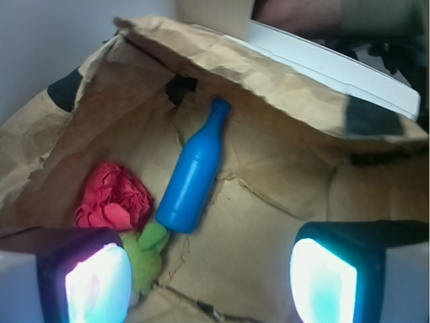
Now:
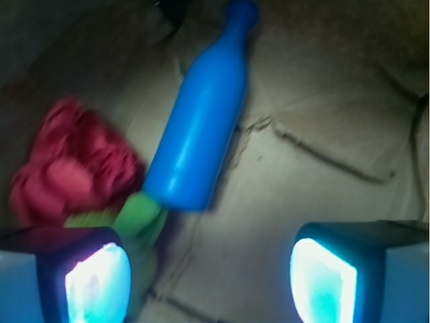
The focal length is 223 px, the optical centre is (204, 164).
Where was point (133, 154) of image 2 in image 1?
[147, 192]
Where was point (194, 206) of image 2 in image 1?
[185, 230]
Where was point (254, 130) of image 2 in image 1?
[225, 181]
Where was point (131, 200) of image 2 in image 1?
[148, 225]
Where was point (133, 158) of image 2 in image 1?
[148, 196]
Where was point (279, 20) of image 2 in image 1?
[245, 108]
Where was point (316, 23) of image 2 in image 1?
[269, 113]
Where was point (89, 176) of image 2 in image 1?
[128, 214]
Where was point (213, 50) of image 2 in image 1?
[201, 133]
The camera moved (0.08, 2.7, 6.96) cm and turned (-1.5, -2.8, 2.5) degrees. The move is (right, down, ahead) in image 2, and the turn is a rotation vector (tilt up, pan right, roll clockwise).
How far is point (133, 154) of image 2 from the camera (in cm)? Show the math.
Match in image 1: (147, 192)
Lens distortion: small
With the camera's turn undone = (147, 192) rotated by (1.5, 2.8, -2.5) degrees = (160, 188)
Disparity in y = 188 - 154 = 34 px
Pixels from centre = 188 - 164 = 24 px
Depth = (focal length × move down - pixels from centre × move ahead) / disparity = (223 × 2.7 - 24 × 6.96) / 34 = (602.1 - 167.04) / 34 = 435.06 / 34 = 12.8 cm
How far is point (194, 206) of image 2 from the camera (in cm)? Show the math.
Match in image 1: (185, 230)
Lens distortion: small
With the camera's turn undone = (185, 230) rotated by (1.5, 2.8, -2.5) degrees = (199, 224)
Disparity in y = 224 - 206 = 18 px
Pixels from centre = 224 - 164 = 60 px
Depth = (focal length × move down - pixels from centre × move ahead) / disparity = (223 × 2.7 - 60 × 6.96) / 18 = (602.1 - 417.6) / 18 = 184.5 / 18 = 10.2 cm
